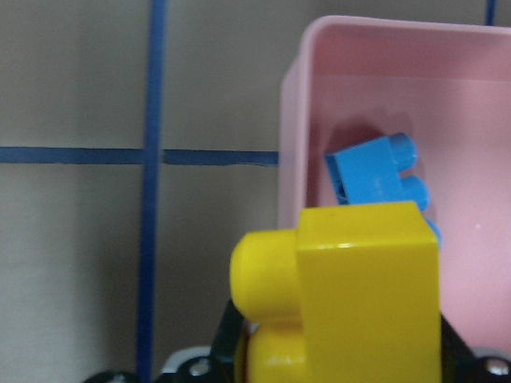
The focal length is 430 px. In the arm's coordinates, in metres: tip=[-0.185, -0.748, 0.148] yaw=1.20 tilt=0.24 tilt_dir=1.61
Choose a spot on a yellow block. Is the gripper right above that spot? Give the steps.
Yellow block: at (364, 300)
Where the gripper would land: (335, 315)
Gap right in the image ≈ -0.002 m
Gap up in the image ≈ 0.020 m
Image right, in the arm's axes = (cos(yaw), sin(yaw)) = (cos(1.20), sin(1.20)) = (0.362, 0.932)
Image up, in the arm's axes = (-sin(yaw), cos(yaw)) = (-0.932, 0.362)
Move = gap right · image right + gap up · image up = -0.002 · (0.362, 0.932) + 0.020 · (-0.932, 0.362) = (-0.019, 0.005) m
Goal = tip + move = (-0.185, -0.748) + (-0.019, 0.005) = (-0.204, -0.743) m
Length of the move = √((-0.019)² + 0.005²) = 0.01965 m
Lined up (within 0.02 m)? 0.01965 < 0.02, so yes
